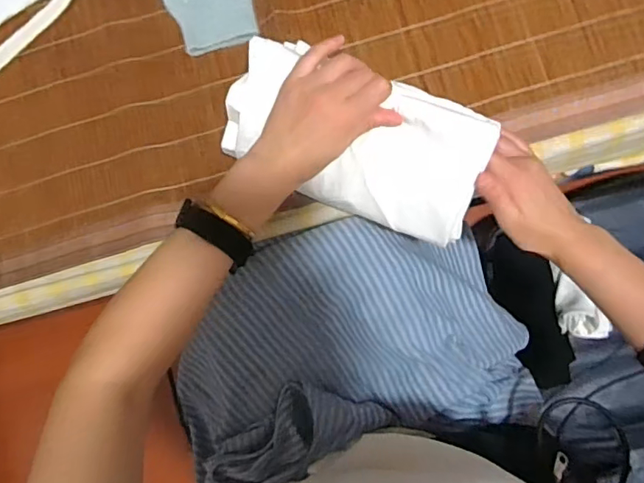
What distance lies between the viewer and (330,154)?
0.444 m

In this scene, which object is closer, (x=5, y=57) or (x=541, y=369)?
(x=5, y=57)

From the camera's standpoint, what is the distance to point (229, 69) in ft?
1.841

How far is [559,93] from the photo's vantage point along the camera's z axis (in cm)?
51.5

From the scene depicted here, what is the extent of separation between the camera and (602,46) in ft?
1.697

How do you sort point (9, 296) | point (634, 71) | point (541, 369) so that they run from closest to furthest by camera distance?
point (634, 71) → point (9, 296) → point (541, 369)

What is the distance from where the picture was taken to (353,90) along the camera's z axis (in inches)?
16.59

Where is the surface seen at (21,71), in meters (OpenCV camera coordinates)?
(-0.341, -0.193, 0.597)

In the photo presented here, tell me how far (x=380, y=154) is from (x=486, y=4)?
220mm

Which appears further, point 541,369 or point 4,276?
point 541,369

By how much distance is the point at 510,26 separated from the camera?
531mm

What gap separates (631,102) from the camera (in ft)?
1.653

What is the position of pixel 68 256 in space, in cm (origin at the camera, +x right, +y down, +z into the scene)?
(-26.5, 1.6, 54.9)

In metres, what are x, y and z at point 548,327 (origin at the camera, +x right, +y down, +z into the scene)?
(0.379, 0.144, 0.878)

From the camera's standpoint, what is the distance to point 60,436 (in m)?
0.334

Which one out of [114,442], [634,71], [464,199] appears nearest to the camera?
[114,442]

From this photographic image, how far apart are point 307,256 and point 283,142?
0.157 metres

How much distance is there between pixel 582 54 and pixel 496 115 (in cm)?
10.1

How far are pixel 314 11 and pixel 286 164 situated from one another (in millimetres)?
222

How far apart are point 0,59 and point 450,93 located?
50.3 centimetres

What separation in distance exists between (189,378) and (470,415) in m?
0.300

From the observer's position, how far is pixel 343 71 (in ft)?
1.433

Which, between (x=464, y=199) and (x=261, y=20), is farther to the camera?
(x=261, y=20)
